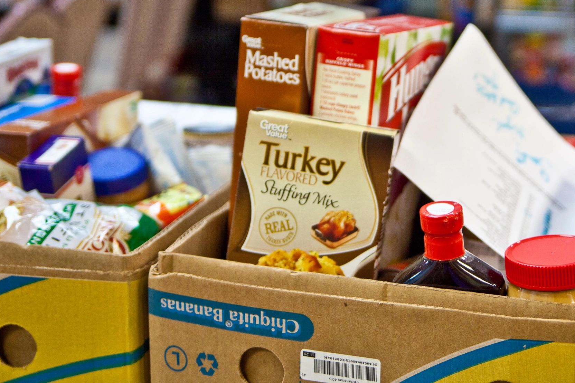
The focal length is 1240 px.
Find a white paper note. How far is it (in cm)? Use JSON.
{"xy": [493, 151], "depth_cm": 131.4}
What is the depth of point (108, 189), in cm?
129.2
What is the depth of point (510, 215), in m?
1.26
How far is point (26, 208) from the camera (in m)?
1.19
